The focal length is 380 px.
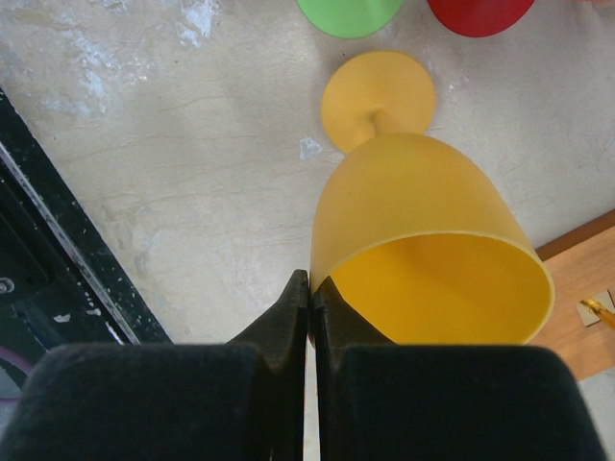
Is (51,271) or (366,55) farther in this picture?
(51,271)

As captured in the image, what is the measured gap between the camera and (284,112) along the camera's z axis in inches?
10.34

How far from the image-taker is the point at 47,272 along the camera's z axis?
0.984 feet

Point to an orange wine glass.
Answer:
(423, 240)

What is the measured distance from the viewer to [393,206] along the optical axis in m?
0.116

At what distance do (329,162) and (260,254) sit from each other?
0.090 metres

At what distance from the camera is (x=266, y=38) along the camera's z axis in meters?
0.247

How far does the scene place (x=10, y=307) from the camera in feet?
1.026

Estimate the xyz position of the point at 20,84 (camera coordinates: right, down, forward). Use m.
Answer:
(-0.204, -0.106, 0.259)

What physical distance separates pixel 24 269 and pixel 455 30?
14.30 inches

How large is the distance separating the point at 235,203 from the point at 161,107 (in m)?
0.084

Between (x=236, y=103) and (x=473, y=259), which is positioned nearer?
(x=473, y=259)

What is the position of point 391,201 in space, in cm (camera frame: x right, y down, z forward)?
(2.4, -1.1, 11.8)

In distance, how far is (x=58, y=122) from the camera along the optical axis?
267 mm

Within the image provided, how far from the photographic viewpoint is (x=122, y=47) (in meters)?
0.250

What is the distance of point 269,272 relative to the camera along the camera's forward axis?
0.999 ft

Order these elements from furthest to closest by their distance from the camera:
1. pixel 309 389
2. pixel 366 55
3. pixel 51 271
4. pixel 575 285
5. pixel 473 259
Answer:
pixel 51 271, pixel 575 285, pixel 366 55, pixel 473 259, pixel 309 389

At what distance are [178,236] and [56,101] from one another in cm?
12.6
